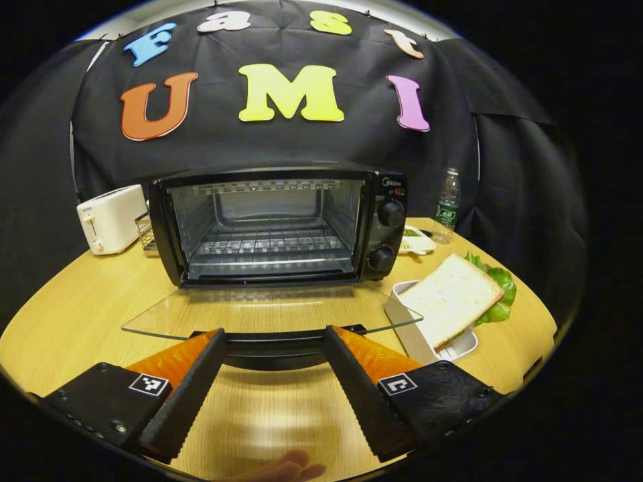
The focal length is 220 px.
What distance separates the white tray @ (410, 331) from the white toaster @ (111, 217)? About 22.7 inches.
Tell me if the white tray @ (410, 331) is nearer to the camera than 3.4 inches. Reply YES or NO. NO.
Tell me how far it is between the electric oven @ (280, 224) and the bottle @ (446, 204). About 15.0 inches.
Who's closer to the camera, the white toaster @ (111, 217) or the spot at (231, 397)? The spot at (231, 397).
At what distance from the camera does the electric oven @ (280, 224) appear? About 17.0 inches.
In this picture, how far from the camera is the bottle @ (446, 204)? About 16.8 inches.
